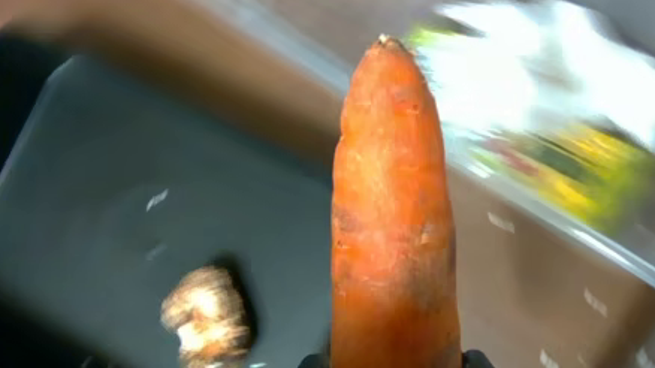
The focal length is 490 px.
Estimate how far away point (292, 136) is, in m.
0.301
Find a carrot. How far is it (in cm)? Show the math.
Pixel: (397, 331)
Opposite edges: (332, 255), (453, 255)
Apparent size = 453 - 332 = 121 px
Physical size ≈ 2.0 cm
Depth = focal length × physical size / apparent size = 490 × 2.0 / 121 = 8.1 cm
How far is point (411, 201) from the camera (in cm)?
7.8
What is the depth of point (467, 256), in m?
0.281
